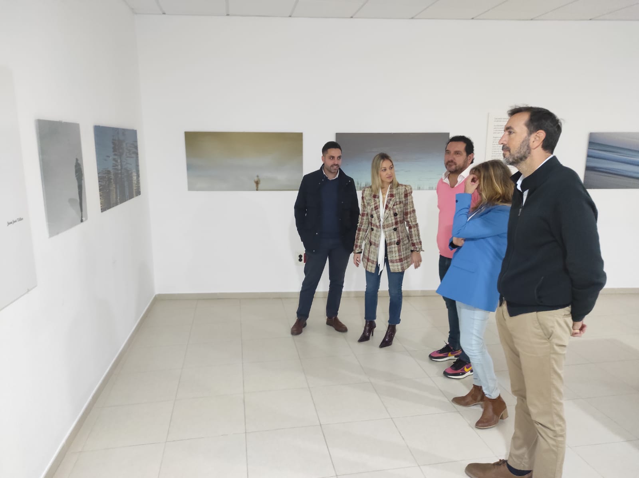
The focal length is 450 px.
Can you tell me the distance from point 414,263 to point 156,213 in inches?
114

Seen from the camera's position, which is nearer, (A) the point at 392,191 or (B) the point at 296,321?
(A) the point at 392,191

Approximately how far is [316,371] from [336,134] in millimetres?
2585

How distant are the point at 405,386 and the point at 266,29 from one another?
368cm

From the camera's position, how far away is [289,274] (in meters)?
5.14

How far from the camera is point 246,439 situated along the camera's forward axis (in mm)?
2633

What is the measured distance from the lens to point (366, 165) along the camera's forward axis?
493 cm

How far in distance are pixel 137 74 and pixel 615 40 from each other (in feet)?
16.8

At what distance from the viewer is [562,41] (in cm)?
485

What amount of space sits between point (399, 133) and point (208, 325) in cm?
285

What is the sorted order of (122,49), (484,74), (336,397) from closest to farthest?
(336,397) < (122,49) < (484,74)

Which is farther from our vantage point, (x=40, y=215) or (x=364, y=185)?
(x=364, y=185)

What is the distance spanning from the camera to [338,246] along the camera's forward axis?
4.02 meters

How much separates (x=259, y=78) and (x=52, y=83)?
2491 millimetres

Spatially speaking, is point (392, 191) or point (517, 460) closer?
point (517, 460)

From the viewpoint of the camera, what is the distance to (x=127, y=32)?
13.5 ft

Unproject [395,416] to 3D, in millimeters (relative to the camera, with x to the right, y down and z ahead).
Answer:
(491, 1140, 2861)

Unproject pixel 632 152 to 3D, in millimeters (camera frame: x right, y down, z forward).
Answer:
(3605, -1000, 5145)

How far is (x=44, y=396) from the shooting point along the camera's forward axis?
7.56 ft

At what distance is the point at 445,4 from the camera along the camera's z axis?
4.22 meters

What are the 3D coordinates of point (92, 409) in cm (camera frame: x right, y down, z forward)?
(-148, 112, 292)

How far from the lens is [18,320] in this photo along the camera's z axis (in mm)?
2059

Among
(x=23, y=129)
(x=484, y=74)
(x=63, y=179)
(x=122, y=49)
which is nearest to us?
(x=23, y=129)
